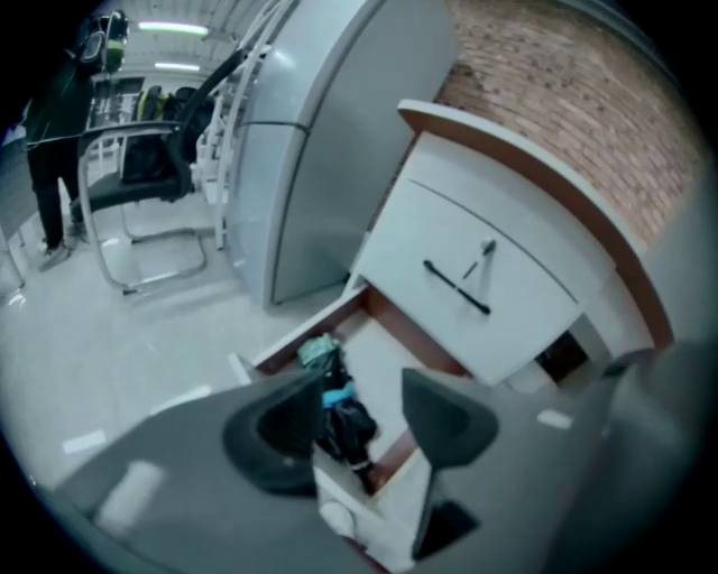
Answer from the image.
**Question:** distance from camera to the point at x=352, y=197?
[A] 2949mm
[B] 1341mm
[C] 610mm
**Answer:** [C]

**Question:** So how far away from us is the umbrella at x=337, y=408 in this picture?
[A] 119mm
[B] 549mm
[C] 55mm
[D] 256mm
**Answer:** [D]

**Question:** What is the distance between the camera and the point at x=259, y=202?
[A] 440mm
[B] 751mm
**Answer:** [A]

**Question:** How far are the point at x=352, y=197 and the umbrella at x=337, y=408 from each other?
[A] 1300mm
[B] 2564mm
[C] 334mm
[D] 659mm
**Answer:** [D]

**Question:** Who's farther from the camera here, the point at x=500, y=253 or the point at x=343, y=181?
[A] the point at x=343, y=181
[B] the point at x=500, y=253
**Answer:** [A]

